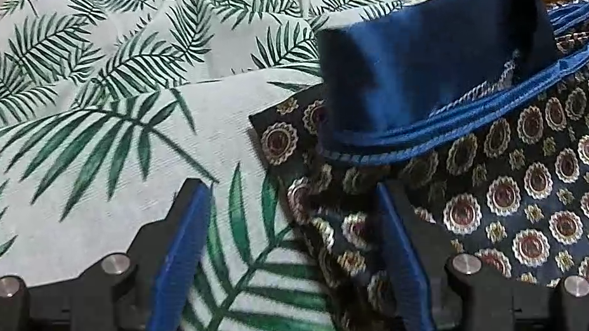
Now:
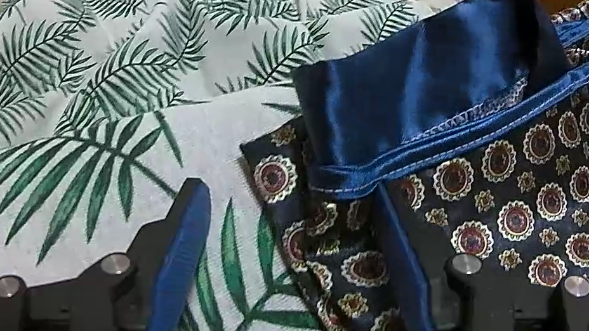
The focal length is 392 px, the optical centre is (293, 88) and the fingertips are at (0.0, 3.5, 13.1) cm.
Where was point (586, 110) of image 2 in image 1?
[572, 97]
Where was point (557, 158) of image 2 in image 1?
[544, 140]
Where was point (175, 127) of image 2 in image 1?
[189, 100]
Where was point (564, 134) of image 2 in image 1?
[550, 117]
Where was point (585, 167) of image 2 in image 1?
[570, 149]
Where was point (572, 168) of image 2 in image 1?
[557, 150]
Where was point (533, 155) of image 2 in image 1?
[525, 134]
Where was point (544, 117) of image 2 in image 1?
[536, 100]
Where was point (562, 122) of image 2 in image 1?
[548, 106]
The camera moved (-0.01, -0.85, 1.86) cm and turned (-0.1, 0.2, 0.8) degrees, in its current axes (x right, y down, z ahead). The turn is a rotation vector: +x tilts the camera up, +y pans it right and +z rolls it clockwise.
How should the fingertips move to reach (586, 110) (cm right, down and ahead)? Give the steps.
In image 1: (572, 97)
Lens distortion: too large to triangulate
Estimated depth ≈ 14.9 cm
Right of the camera ≈ 14.0 cm
Down from the camera ≈ 1.1 cm
Offset = (right, down, depth) − fingertips = (14.0, 1.1, 14.9) − (0.0, 3.5, 13.1) = (14.0, -2.4, 1.8) cm
Between the fingers? no
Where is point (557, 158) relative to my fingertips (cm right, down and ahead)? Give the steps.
In image 1: (544, 140)
Lens distortion: too large to triangulate
Estimated depth ≈ 13.8 cm
Right of the camera ≈ 11.3 cm
Down from the camera ≈ 3.0 cm
Offset = (right, down, depth) − fingertips = (11.3, 3.0, 13.8) − (0.0, 3.5, 13.1) = (11.3, -0.5, 0.7) cm
Between the fingers? no
